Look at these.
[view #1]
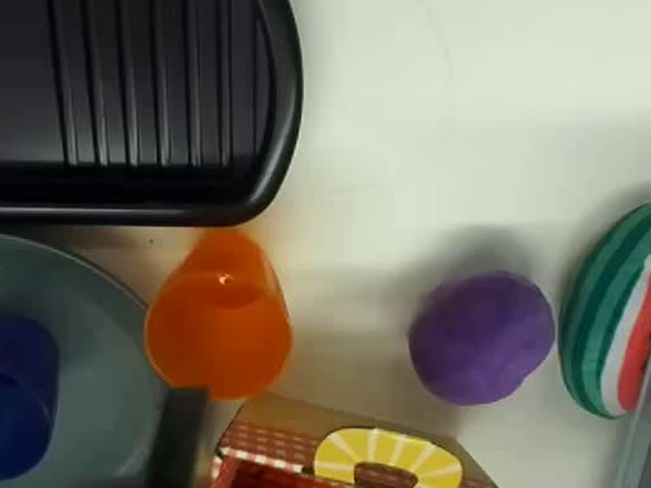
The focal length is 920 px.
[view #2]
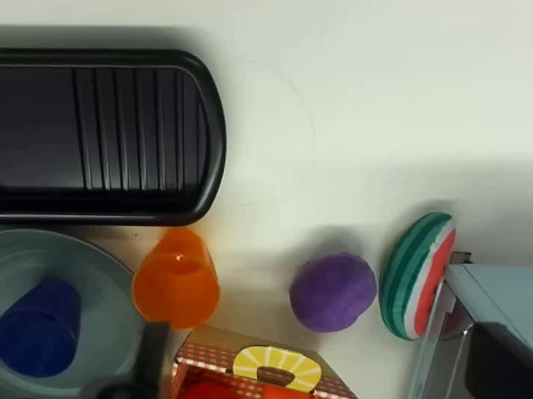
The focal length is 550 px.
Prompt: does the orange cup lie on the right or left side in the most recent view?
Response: Left.

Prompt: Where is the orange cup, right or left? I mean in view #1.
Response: Left.

